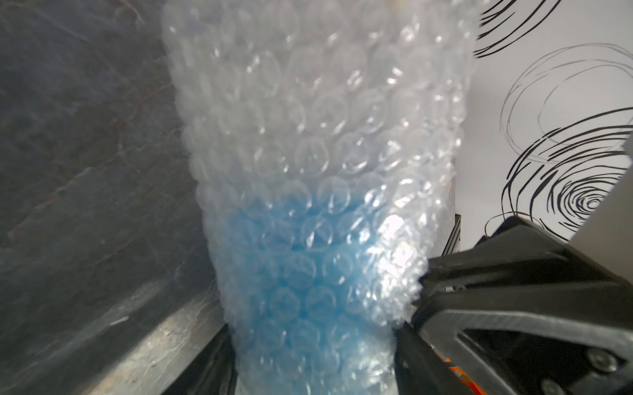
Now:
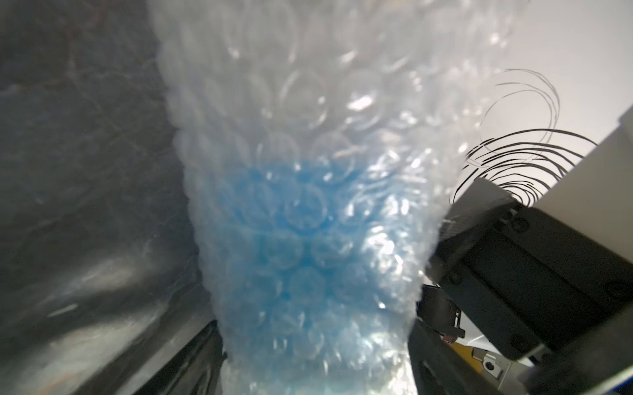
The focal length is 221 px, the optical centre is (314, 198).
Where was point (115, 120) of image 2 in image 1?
[150, 179]
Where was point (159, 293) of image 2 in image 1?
[189, 309]
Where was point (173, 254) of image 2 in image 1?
[199, 276]
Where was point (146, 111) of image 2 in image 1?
[172, 167]
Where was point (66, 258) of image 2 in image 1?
[120, 282]
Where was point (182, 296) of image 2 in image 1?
[209, 312]
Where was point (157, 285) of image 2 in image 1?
[187, 302]
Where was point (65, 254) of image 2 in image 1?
[119, 278]
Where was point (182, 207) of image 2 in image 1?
[204, 238]
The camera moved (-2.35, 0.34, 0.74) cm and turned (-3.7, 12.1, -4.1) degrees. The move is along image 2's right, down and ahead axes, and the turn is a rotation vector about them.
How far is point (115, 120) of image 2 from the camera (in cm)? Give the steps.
Match in image 1: (150, 179)
Lens distortion: small
Without the rotation = (150, 179) rotated by (3.7, -12.1, 4.1) degrees = (63, 142)
Shift in x = 63 - 115 = -52 px
Pixels from centre = 63 - 314 = -251 px
Depth = (focal length * move right - pixels from centre * move ahead) / shift = (221 * (-2.35) - (-251) * 0.74) / (-52) = (-519.35 - (-185.74)) / (-52) = -333.61 / (-52) = 6.4 cm
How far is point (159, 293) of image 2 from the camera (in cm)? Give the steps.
Match in image 1: (189, 309)
Lens distortion: small, but non-square pixels can throw off triangulation
Estimated depth: about 8.5 cm
